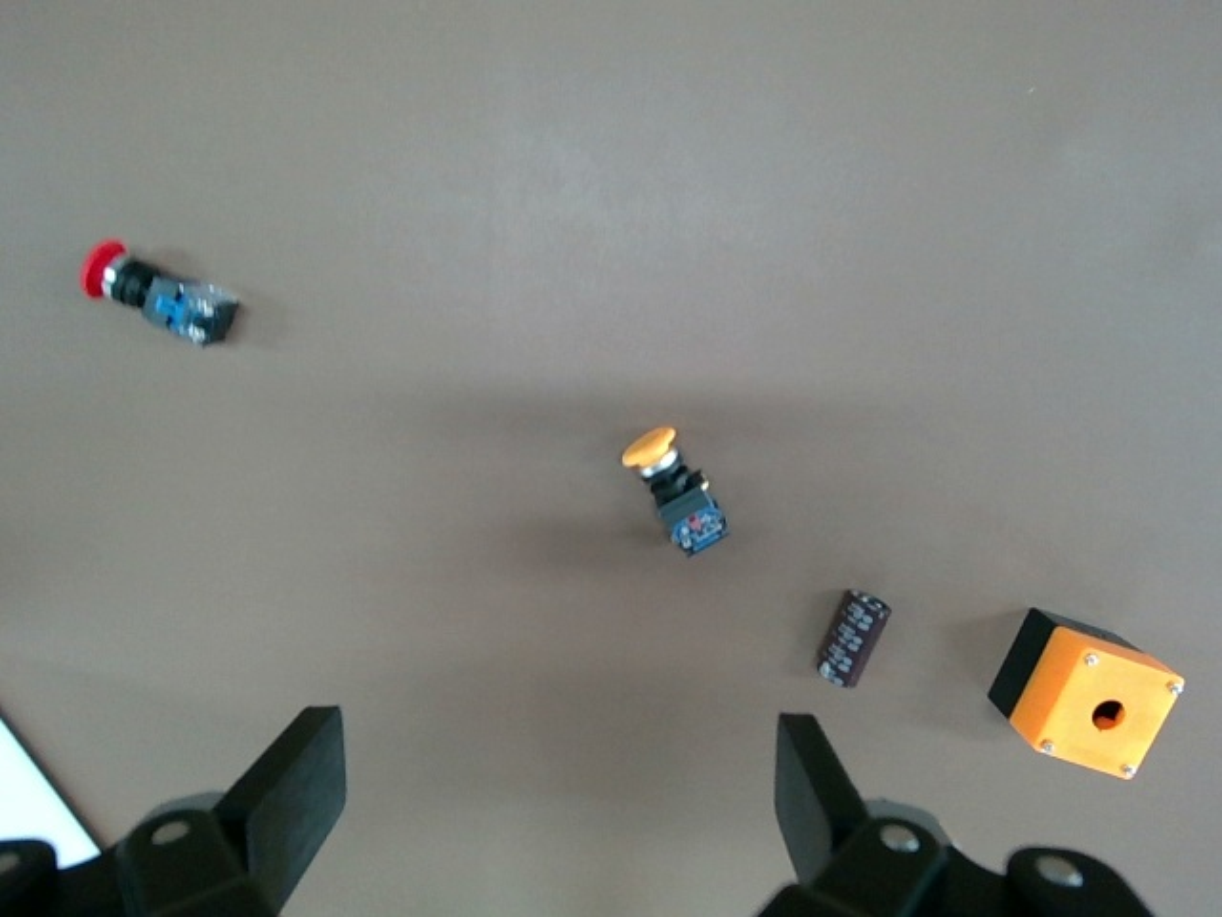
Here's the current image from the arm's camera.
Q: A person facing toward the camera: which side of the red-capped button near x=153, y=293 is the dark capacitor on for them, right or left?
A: left
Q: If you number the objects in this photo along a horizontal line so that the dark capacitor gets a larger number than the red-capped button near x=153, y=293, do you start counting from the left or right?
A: left
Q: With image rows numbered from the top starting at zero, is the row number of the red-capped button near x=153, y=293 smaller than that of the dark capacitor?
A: yes
